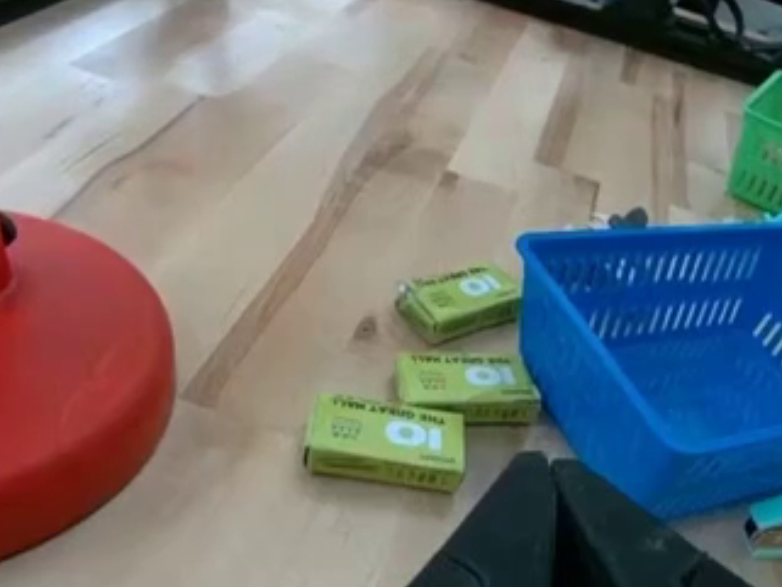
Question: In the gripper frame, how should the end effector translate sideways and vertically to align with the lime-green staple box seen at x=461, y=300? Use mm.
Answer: left: 18 millimeters; down: 46 millimeters

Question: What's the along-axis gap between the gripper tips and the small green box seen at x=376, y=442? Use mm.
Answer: 173 millimeters

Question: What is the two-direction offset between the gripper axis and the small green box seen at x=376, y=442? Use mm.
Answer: left: 49 millimeters; down: 77 millimeters

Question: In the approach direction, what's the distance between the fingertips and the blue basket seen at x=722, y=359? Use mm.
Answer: 281 millimeters

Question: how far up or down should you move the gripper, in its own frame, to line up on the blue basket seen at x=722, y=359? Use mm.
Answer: down: 83 millimeters

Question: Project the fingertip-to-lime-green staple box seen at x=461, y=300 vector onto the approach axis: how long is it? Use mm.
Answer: 258 millimeters

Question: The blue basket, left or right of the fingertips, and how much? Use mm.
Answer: right: 114 millimeters

